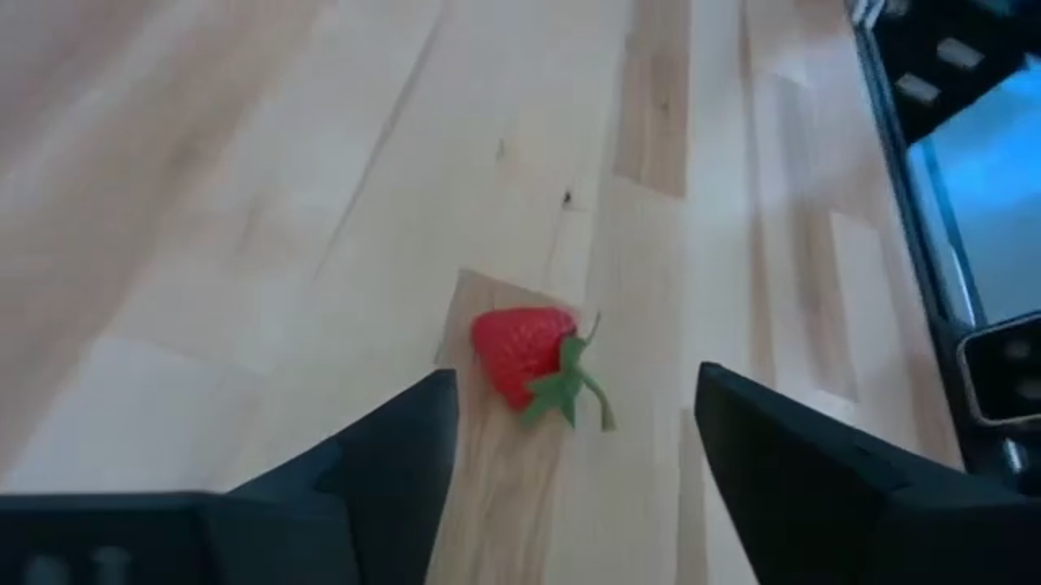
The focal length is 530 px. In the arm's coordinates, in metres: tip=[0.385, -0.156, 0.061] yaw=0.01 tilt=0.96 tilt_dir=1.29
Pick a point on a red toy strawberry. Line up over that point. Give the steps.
Red toy strawberry: at (529, 348)
Where the gripper would land: (480, 463)
Offset right in the picture: about 0.006 m
Offset up in the picture: about 0.029 m
Picture right, in the arm's axes = (cos(yaw), sin(yaw)) = (cos(0.01), sin(0.01)) = (1.000, 0.010)
Picture up, in the arm's axes = (-sin(yaw), cos(yaw)) = (-0.010, 1.000)
Move = offset right * picture right + offset up * picture up = 0.006 * (1.000, 0.010) + 0.029 * (-0.010, 1.000) = (0.006, 0.029) m
New position = tip + move = (0.385, -0.156) + (0.006, 0.029) = (0.391, -0.127) m
Length of the move = sqrt(0.006^2 + 0.029^2) = 0.030 m
Lined up already (within 0.02 m)? 0.030 >= 0.02, so no
